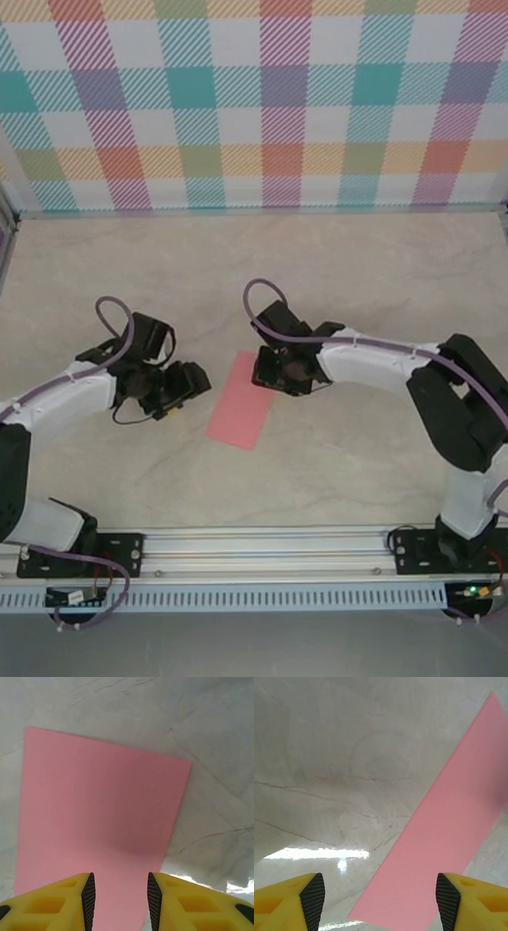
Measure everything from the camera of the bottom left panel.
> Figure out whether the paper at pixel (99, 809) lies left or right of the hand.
Left.
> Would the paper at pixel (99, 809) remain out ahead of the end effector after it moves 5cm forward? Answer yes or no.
No.
